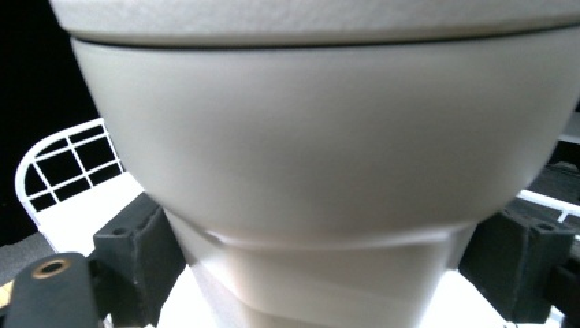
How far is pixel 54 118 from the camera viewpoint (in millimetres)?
1179

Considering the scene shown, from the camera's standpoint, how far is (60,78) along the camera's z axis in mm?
1165

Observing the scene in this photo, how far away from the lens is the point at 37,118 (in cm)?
113.8

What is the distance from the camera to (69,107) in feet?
3.978

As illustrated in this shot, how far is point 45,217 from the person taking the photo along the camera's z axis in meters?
0.219

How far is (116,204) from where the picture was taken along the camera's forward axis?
229 mm

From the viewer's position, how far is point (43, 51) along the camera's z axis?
1104 mm
